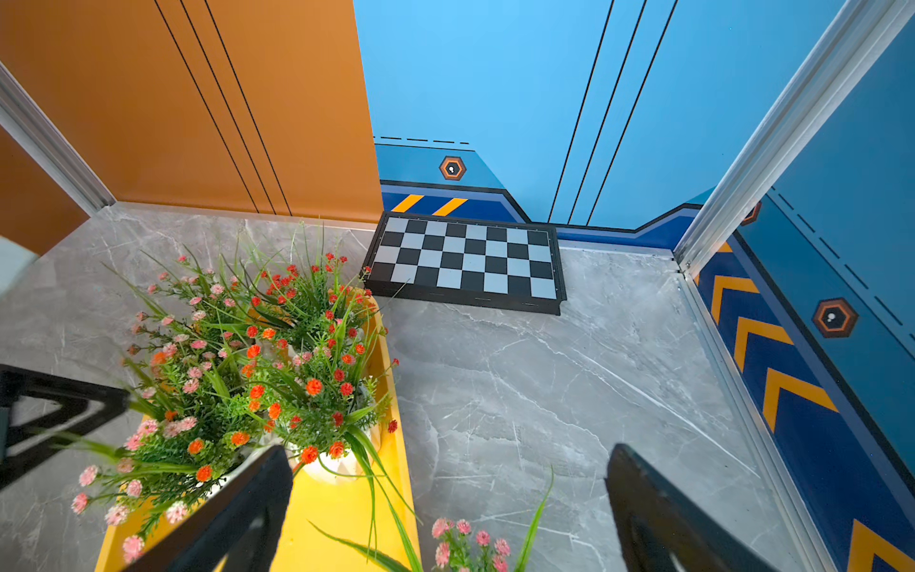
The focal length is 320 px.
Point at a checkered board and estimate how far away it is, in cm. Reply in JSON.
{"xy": [452, 260], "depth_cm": 52.0}
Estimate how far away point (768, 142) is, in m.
0.45
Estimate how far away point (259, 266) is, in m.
0.55
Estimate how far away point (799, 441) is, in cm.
40.4
